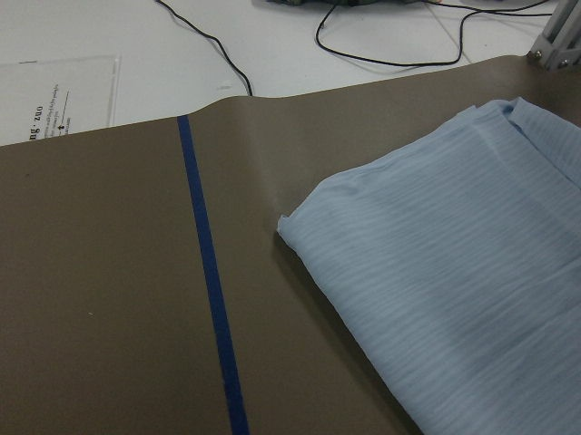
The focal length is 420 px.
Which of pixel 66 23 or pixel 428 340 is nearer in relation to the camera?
pixel 428 340

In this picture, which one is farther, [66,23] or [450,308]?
[66,23]

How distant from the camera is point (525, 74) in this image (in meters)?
0.430

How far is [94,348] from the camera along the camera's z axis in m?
0.275

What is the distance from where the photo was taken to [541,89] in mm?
421

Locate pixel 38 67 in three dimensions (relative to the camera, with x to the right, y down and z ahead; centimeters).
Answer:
(-34.7, -21.0, 57.7)

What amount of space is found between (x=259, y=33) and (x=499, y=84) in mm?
361

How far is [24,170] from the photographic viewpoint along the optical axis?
35.2 centimetres

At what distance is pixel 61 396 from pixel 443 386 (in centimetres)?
23.6

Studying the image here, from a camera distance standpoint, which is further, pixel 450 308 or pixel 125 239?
pixel 125 239

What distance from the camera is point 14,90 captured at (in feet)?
1.809

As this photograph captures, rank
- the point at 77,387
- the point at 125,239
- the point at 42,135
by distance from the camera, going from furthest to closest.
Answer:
the point at 42,135
the point at 125,239
the point at 77,387

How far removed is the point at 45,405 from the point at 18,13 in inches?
25.39

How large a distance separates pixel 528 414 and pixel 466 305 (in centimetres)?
7.4

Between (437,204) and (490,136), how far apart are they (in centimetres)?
9.0

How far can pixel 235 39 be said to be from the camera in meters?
0.623

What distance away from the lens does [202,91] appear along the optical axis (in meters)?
0.563

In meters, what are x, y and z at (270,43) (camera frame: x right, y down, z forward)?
(-0.029, -0.259, 0.620)

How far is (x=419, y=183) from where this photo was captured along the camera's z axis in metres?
0.344

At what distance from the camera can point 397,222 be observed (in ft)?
1.069

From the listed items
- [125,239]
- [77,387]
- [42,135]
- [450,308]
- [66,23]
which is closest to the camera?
[77,387]

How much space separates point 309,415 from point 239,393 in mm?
45

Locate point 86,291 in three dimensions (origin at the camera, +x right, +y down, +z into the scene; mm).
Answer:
(-143, 50, 296)
